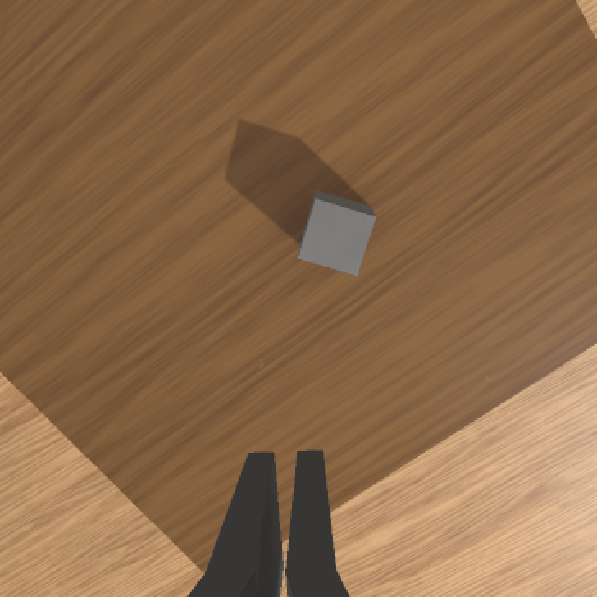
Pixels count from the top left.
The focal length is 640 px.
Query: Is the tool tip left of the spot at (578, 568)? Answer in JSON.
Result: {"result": true}
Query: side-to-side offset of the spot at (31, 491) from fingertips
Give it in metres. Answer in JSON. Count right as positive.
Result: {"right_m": -0.189}
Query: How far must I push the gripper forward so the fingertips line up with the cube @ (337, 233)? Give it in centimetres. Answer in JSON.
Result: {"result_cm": 23.5}
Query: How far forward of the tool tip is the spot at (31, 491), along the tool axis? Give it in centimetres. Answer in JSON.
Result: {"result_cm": 26.0}
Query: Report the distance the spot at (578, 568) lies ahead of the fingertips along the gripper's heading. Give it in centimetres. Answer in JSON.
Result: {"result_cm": 26.4}
